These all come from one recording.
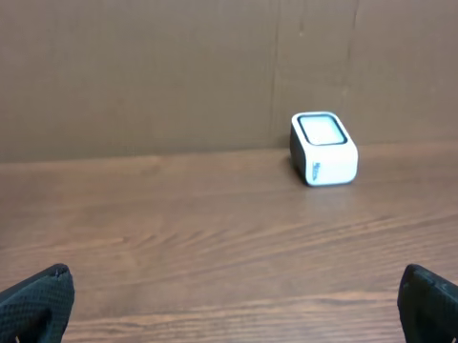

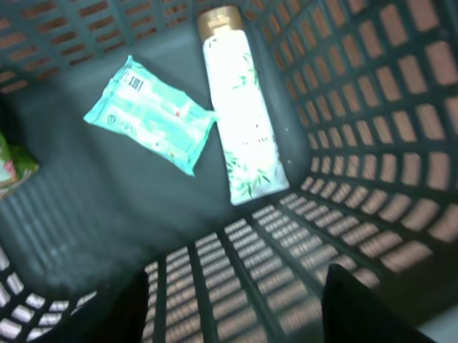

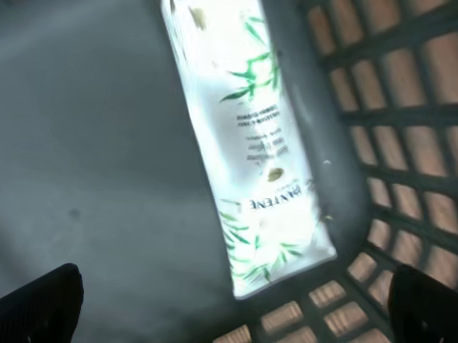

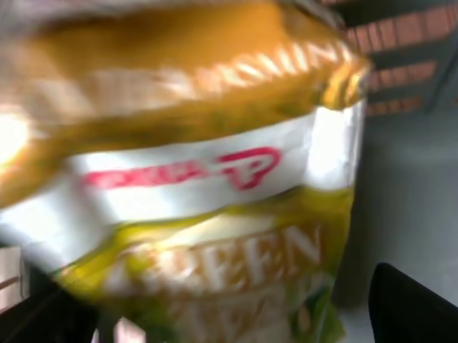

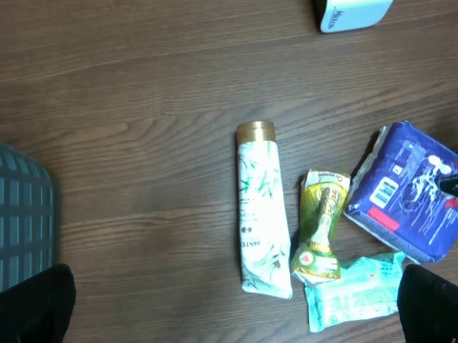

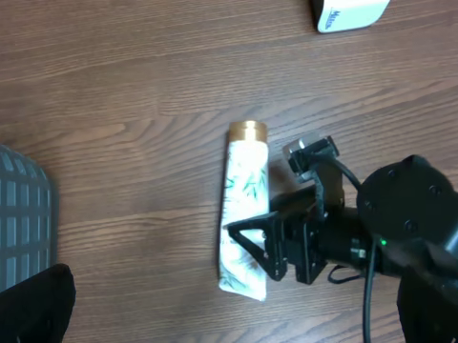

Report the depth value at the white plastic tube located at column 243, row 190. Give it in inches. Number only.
14.2

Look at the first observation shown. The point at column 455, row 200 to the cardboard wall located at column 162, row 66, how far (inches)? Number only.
21.3

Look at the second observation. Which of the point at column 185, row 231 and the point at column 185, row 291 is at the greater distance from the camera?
point at column 185, row 231

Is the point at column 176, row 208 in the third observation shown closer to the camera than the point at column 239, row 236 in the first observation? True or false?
True

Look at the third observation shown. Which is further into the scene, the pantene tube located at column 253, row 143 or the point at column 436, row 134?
pantene tube located at column 253, row 143

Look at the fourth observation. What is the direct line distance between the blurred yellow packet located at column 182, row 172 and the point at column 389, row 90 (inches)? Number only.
3.0

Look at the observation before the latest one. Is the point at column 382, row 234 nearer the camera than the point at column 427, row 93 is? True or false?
True

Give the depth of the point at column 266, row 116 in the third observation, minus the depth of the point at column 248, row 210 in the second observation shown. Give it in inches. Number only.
-8.7

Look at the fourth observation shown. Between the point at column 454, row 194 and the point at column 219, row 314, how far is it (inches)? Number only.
4.2

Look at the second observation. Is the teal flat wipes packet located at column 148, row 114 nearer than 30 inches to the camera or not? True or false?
True

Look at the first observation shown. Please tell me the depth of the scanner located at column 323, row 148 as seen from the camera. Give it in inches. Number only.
19.7

